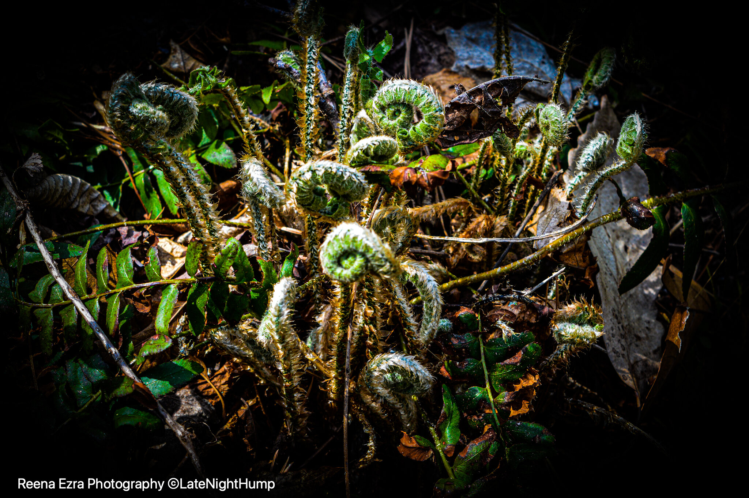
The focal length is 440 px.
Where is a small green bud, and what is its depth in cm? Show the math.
Position in the image: (631, 138)
Edge pixels: (628, 162), (636, 112)
Size in pixels = sqrt((636 - 628)**2 + (162 - 112)**2) = 51 px
Real size ~ 2.5 cm
Distance from the camera = focal length * real size / size in pixels = 440 * 2.5 / 51 = 21.6 cm
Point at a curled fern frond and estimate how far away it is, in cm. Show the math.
Position in the image: (426, 297)
Edge pixels: (416, 261), (433, 338)
Size in pixels = sqrt((433 - 416)**2 + (338 - 261)**2) = 79 px
Real size ~ 3.4 cm
Distance from the camera = focal length * real size / size in pixels = 440 * 3.4 / 79 = 18.9 cm
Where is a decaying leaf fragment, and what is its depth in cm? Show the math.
Position in the image: (487, 111)
Edge pixels: (437, 139), (536, 78)
Size in pixels = sqrt((536 - 437)**2 + (139 - 78)**2) = 116 px
Real size ~ 6.2 cm
Distance from the camera = focal length * real size / size in pixels = 440 * 6.2 / 116 = 23.5 cm
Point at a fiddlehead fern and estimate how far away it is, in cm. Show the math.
Position in the image: (153, 140)
Edge pixels: (126, 72), (217, 248)
Size in pixels = sqrt((217 - 126)**2 + (248 - 72)**2) = 198 px
Real size ~ 8.5 cm
Distance from the camera = focal length * real size / size in pixels = 440 * 8.5 / 198 = 18.9 cm
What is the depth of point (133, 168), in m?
0.329
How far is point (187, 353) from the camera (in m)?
0.238
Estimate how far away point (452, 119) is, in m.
0.235
